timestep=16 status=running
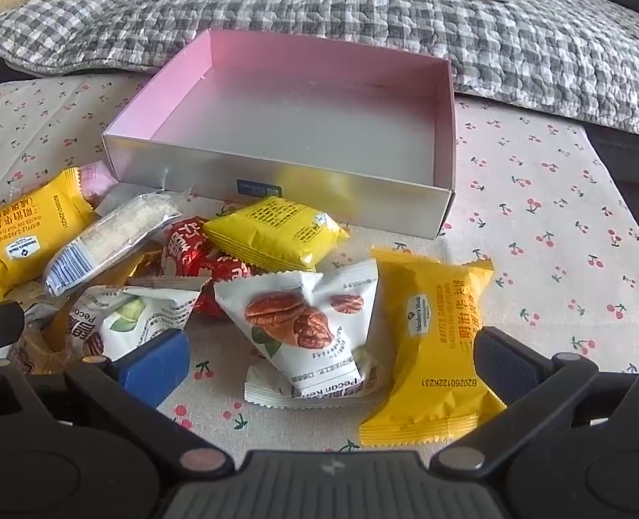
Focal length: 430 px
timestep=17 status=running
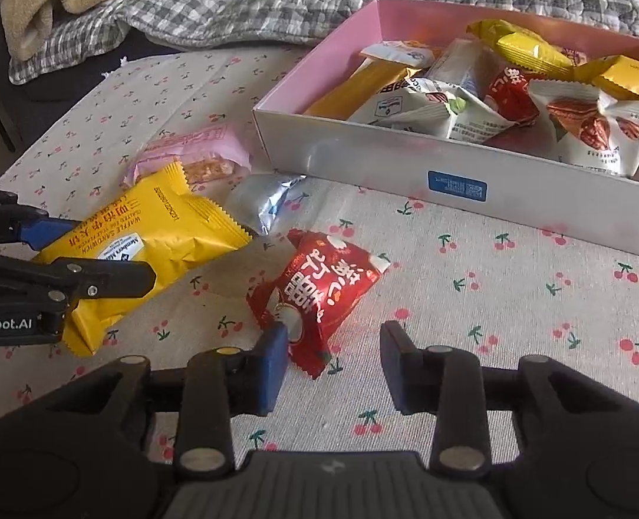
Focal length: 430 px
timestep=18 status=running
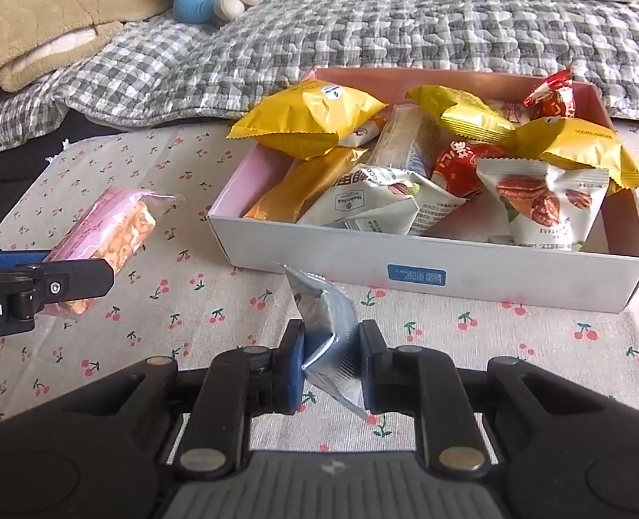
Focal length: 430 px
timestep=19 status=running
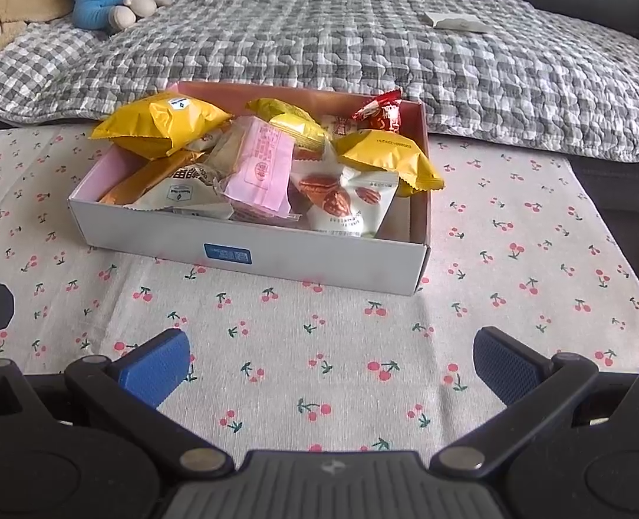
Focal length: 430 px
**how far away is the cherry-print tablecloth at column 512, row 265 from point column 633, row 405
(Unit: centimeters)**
26 centimeters.

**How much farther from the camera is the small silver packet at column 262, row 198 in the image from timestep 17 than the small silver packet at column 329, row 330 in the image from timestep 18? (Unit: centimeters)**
13 centimeters.

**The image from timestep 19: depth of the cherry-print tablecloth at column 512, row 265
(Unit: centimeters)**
30 centimeters.

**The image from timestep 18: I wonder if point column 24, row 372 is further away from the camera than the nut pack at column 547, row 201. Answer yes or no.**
Yes.

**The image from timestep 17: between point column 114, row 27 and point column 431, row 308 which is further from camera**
Point column 114, row 27.

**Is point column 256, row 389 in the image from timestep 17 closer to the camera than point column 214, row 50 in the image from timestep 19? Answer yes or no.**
Yes.

